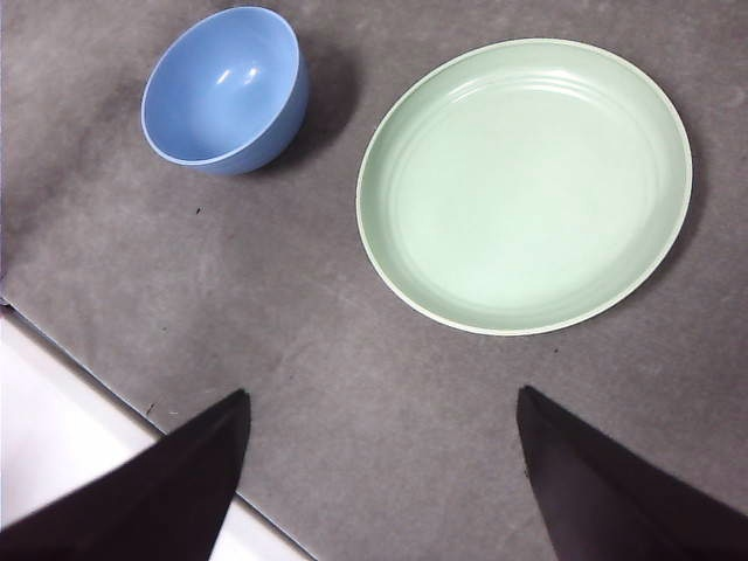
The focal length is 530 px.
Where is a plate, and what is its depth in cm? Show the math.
Pixel: (524, 186)
Opposite edges: (359, 228), (688, 146)
Size in pixels = sqrt((688 - 359)**2 + (228 - 146)**2) = 339 px
True size ~ 20.1 cm
Depth = focal length * true size / size in pixels = 530 * 20.1 / 339 = 31.4 cm
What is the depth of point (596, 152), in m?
0.338
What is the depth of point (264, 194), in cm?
42.0
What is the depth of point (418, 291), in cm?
34.0
